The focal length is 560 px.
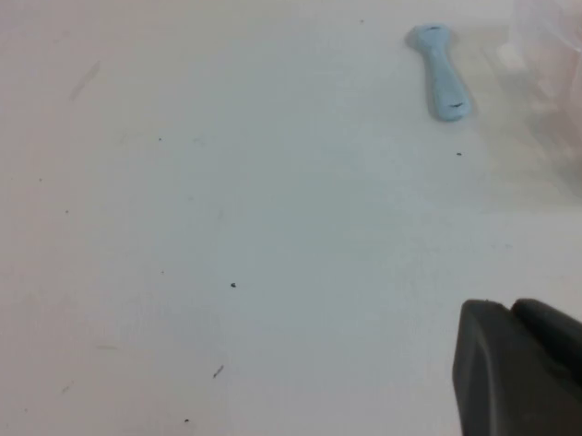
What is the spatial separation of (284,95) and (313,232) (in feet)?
0.497

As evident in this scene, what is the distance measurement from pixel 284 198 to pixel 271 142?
0.060 metres

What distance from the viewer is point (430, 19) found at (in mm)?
497

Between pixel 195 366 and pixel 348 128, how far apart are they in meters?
0.201

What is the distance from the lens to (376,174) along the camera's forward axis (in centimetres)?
35.2

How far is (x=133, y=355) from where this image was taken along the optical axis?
27.6 cm

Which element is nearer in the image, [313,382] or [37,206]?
[313,382]

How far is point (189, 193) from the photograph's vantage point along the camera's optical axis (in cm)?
35.8

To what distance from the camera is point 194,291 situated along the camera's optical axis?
300mm

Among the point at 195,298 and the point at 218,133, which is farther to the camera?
the point at 218,133

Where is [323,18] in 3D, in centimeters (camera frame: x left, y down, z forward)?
(-3.0, -18.4, 52.2)

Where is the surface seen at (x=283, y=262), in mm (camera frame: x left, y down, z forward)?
(4, 24, 306)

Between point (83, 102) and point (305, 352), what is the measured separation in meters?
0.300

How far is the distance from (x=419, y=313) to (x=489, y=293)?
3.6 centimetres

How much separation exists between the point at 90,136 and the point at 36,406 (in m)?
0.216

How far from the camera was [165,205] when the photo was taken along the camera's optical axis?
353 mm

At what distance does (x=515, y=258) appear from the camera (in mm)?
289

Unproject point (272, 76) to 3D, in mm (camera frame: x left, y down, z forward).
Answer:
(15, -115, 454)

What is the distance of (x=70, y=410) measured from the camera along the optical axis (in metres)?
0.257

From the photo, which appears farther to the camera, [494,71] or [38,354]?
[494,71]

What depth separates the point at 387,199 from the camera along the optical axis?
0.334 m
